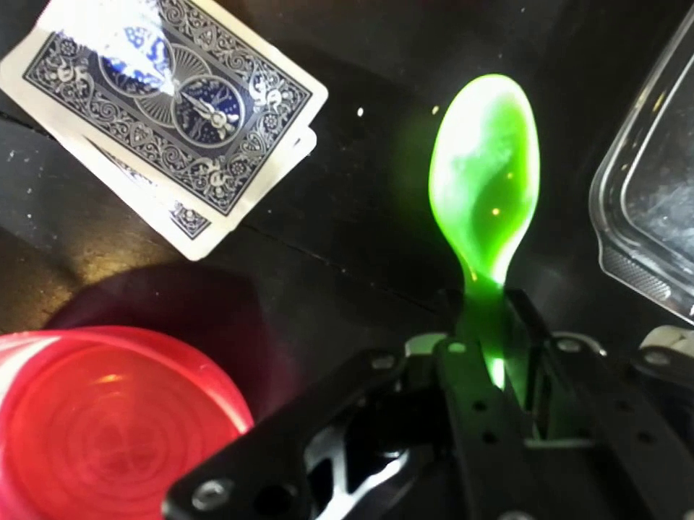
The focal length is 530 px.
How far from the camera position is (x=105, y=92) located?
0.191m

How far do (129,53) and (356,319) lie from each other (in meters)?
0.124

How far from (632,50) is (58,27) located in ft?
0.665

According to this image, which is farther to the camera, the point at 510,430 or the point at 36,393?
the point at 36,393

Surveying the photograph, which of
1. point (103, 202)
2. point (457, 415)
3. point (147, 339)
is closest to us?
point (457, 415)

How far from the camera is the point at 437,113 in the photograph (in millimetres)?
195

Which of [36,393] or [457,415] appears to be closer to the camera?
[457,415]

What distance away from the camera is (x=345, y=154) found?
0.648 ft

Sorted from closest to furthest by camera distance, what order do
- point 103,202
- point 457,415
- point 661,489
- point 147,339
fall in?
point 661,489, point 457,415, point 147,339, point 103,202

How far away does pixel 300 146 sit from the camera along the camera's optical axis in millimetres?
195

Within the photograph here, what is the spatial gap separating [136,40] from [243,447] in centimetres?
15.2

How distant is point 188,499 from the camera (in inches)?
3.24

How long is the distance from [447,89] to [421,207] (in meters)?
0.044

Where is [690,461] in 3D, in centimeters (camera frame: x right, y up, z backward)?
(5.2, -3.1, -7.6)

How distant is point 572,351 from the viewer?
12.2cm

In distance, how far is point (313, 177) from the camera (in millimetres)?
199

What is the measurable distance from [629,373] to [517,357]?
0.113 feet

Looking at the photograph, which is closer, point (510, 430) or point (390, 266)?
point (510, 430)

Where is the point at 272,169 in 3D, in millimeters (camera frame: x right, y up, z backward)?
(-27, 33, -196)

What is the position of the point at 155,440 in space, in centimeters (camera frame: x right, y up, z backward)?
(-7.4, -7.0, -21.2)

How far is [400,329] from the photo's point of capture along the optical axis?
0.211 m

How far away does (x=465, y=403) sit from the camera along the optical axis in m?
0.096

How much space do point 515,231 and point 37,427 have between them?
0.620ft
